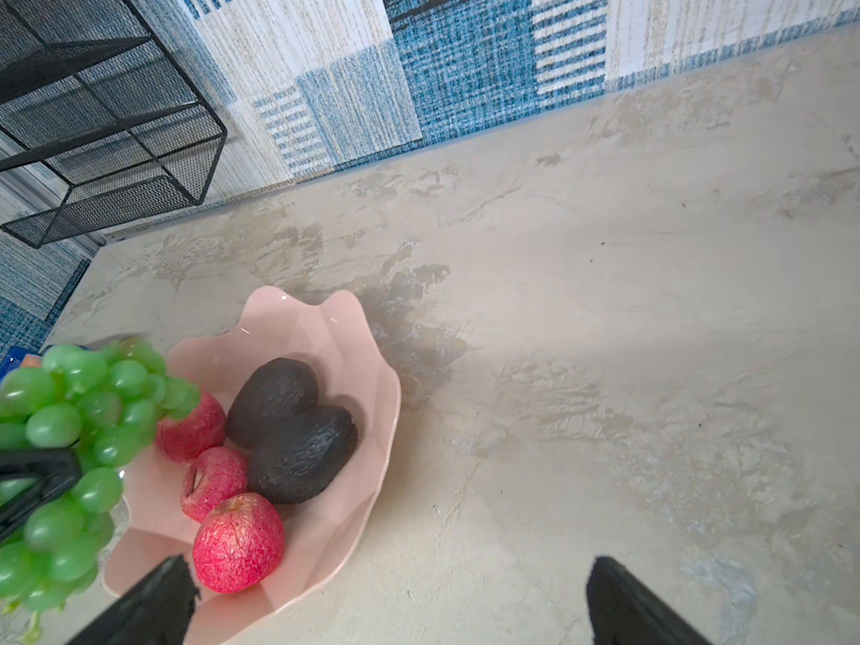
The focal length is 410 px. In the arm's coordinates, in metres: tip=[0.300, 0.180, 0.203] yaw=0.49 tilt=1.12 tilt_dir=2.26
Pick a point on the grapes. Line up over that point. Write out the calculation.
Grapes: pixel (69, 423)
Going straight down, the gripper lands at: (506, 628)
Error right in the picture ≈ -0.161 m
Error up in the picture ≈ 0.071 m
Picture right, in the arm's axes = (cos(yaw), sin(yaw)) = (cos(0.49), sin(0.49)) = (0.882, 0.471)
Picture up, in the arm's axes = (-sin(yaw), cos(yaw)) = (-0.471, 0.882)
Move = error right * picture right + error up * picture up = -0.161 * (0.882, 0.471) + 0.071 * (-0.471, 0.882) = (-0.175, -0.013) m
Target = tip + move = (0.300, 0.180) + (-0.175, -0.013) = (0.125, 0.167) m
Distance to move = sqrt((-0.175)^2 + (-0.013)^2) = 0.175 m
Lined up before moving (within 0.02 m)? 0.175 >= 0.02, so no
